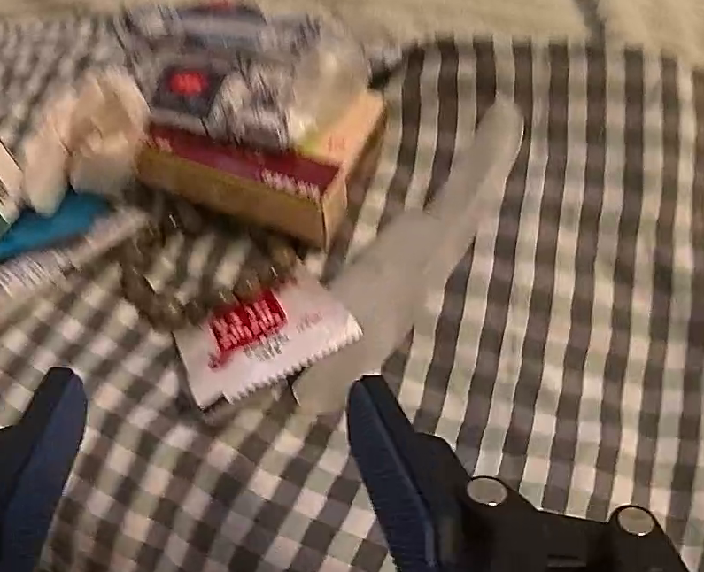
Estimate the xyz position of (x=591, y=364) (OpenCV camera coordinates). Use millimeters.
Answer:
(100, 33, 207)

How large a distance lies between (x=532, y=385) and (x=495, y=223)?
0.072 metres

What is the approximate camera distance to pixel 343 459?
19.7 cm

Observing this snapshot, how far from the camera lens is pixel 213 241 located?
25.1 cm

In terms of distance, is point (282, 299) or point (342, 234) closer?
point (282, 299)

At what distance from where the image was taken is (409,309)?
0.227m

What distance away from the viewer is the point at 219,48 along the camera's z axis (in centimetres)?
22.6

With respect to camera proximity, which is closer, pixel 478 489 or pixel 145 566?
pixel 478 489

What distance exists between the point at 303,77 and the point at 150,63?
0.081m

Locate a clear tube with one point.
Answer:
(431, 247)

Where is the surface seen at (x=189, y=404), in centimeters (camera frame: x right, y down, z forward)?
(-6.2, 4.7, 20.5)

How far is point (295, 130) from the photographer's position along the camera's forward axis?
21.8 centimetres

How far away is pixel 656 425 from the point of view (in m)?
0.191

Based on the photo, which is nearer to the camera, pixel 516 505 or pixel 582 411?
pixel 516 505

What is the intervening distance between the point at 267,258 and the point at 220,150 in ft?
0.172

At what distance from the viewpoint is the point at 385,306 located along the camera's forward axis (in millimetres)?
225

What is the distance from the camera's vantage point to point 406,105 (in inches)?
10.21
